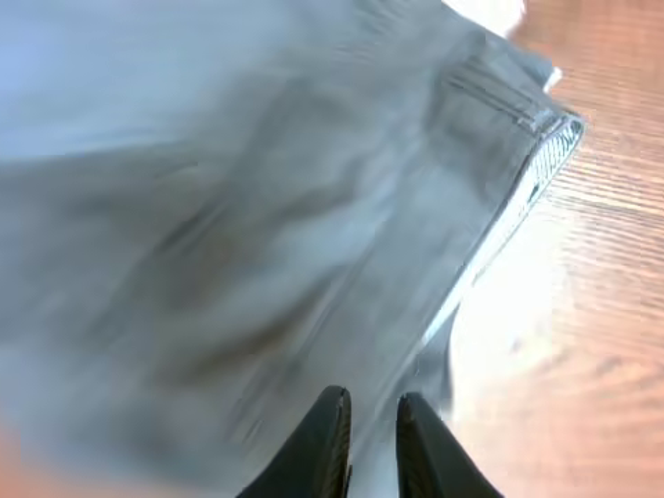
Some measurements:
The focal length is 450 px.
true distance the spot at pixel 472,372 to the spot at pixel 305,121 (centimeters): 17.6
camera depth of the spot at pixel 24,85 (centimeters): 26.9
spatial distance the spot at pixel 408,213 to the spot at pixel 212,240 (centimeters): 11.2
